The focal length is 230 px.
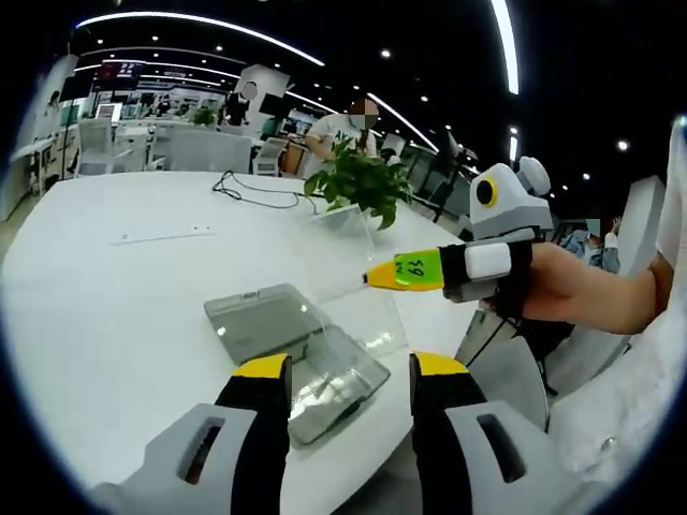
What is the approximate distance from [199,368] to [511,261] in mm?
338

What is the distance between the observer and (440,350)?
1.360 feet

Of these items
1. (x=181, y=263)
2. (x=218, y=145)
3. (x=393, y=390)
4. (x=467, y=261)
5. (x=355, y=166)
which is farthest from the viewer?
(x=218, y=145)

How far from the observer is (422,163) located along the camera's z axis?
15.485 ft

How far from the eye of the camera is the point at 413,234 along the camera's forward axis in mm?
1131

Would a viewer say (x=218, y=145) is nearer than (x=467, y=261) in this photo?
No

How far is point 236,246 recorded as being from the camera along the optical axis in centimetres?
46.9

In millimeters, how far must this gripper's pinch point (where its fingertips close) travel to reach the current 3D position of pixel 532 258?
146

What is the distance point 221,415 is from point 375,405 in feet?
0.90

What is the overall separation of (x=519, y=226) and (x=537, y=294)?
6.9 cm

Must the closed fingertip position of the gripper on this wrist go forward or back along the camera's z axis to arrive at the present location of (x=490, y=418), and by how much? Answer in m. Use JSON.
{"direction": "back", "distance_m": 0.072}

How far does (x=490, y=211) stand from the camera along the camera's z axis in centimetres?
17.0

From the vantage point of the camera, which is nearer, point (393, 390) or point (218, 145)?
point (393, 390)

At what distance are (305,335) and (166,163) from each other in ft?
3.35

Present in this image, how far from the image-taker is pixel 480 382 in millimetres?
267

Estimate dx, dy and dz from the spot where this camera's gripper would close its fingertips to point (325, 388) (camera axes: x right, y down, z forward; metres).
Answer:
(-0.034, 0.117, 0.147)

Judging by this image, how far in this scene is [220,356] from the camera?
0.24 metres

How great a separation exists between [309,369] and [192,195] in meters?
0.66

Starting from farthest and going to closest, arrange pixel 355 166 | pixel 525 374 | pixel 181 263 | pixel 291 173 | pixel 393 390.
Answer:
1. pixel 291 173
2. pixel 355 166
3. pixel 181 263
4. pixel 393 390
5. pixel 525 374

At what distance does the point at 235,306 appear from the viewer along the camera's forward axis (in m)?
0.30

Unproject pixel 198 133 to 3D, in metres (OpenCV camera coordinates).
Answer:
(-0.709, -0.580, 0.772)

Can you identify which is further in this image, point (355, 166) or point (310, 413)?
point (355, 166)

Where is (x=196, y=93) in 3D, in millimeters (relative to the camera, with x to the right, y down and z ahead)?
(-3989, -4286, 3744)

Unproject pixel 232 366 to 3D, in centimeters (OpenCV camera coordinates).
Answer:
(-14.8, 14.0, 23.7)

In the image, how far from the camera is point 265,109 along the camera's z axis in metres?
2.74

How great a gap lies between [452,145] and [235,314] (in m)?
2.02

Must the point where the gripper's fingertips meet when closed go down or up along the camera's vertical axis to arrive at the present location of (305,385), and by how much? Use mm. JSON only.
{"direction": "down", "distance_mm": 110}
